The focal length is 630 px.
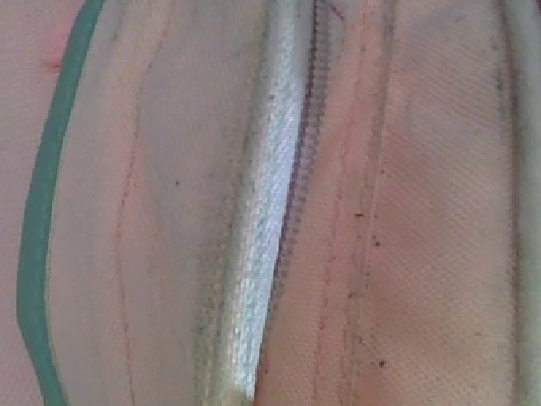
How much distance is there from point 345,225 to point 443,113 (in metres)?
0.026

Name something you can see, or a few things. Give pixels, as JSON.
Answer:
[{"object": "pink backpack", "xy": [422, 240]}]

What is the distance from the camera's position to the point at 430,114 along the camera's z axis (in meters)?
0.113

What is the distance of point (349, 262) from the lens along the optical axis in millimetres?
109

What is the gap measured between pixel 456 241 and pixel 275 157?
36 millimetres

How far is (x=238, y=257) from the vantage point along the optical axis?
84 millimetres

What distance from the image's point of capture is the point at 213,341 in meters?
0.082

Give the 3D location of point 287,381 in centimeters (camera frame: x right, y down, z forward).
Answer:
(0.3, 3.0, 10.3)

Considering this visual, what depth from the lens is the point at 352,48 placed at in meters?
0.117

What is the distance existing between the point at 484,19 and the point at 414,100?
0.019 m

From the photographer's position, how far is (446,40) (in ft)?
0.381

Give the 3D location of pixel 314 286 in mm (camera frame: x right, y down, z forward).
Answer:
(7, 14, 107)

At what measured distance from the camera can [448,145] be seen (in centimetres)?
11.0

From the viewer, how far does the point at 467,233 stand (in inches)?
4.12
